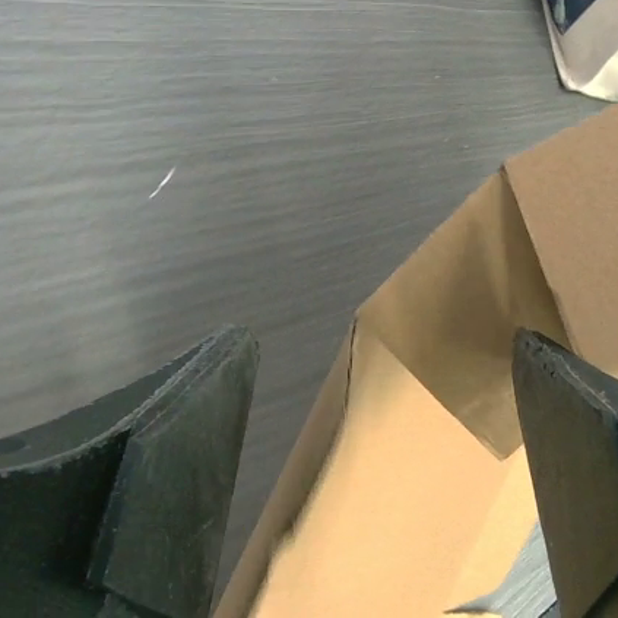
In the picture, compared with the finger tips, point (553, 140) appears higher.
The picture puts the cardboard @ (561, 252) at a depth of 14.8 centimetres.
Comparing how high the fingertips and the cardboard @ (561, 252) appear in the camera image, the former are lower.
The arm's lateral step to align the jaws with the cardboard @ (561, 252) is 4.6 centimetres right.
